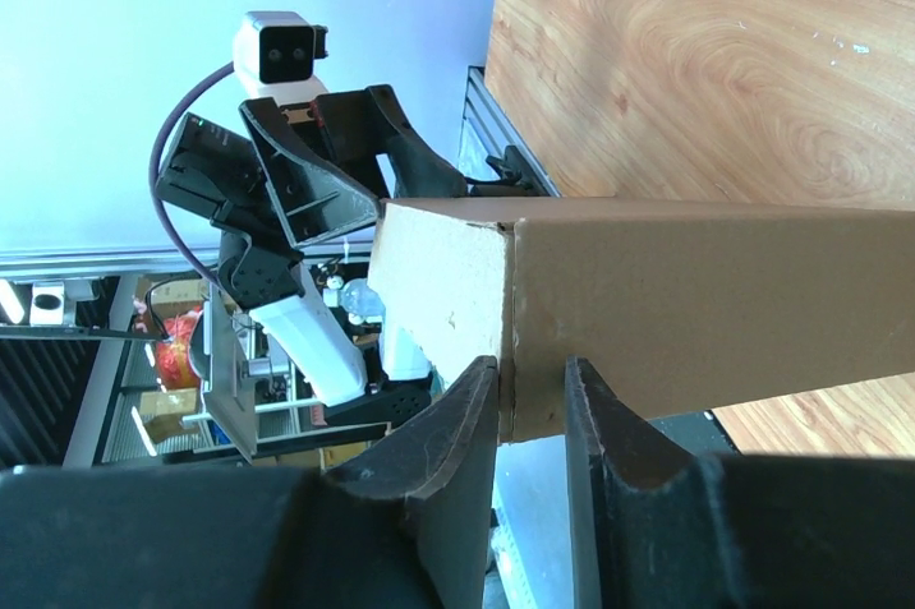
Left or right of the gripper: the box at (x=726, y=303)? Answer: right
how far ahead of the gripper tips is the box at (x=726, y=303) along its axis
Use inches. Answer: 0.8
